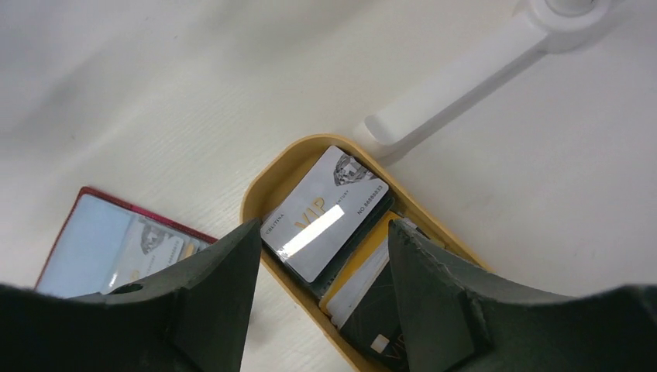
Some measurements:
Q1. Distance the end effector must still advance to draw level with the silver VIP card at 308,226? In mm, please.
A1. 45

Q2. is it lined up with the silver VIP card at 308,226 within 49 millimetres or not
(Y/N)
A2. N

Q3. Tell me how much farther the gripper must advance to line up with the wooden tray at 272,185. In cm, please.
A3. 7.8

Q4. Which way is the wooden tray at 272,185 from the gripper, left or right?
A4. left

